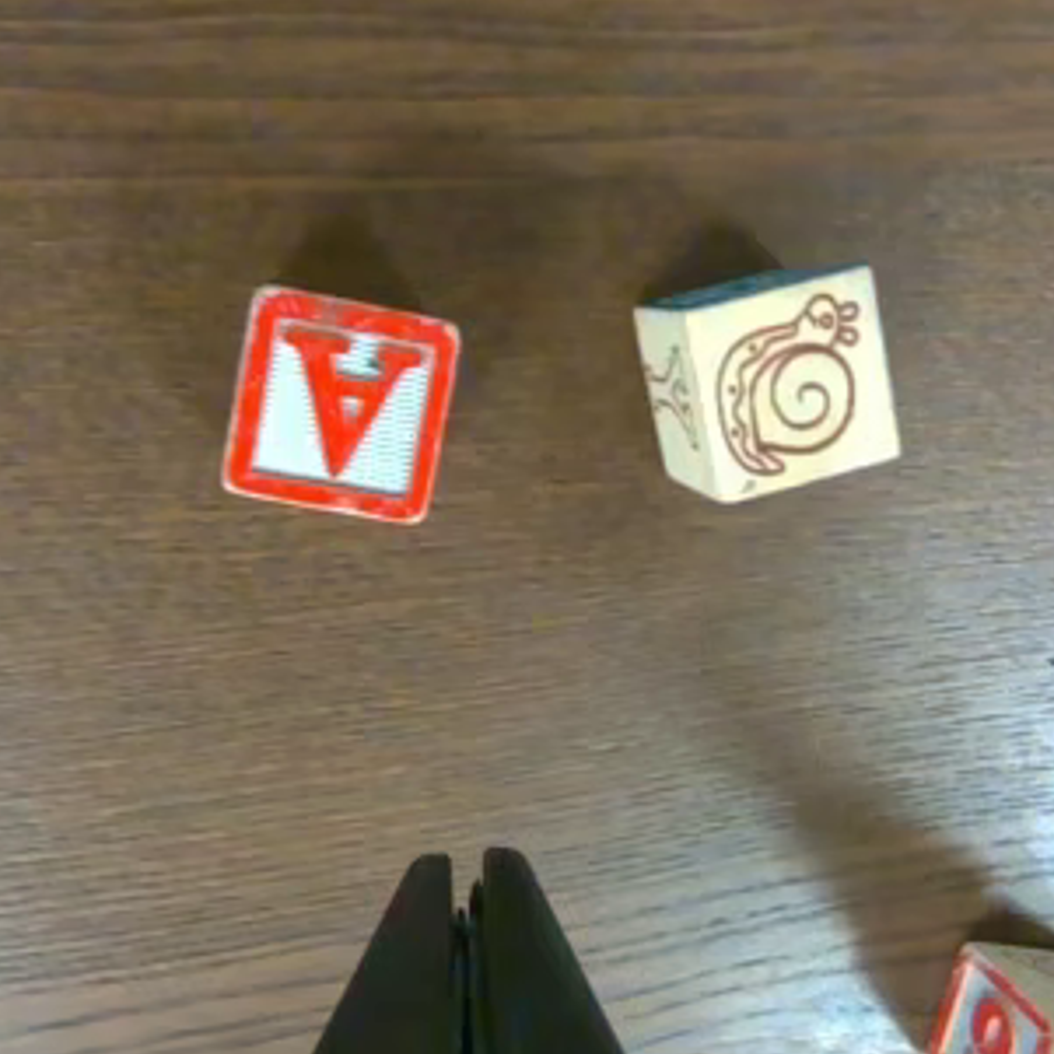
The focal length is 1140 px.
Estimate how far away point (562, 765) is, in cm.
21.2
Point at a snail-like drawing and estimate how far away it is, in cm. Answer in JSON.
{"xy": [782, 369], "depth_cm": 17.0}
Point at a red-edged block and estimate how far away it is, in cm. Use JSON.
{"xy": [348, 362], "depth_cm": 16.1}
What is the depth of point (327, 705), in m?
0.203
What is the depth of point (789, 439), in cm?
17.3
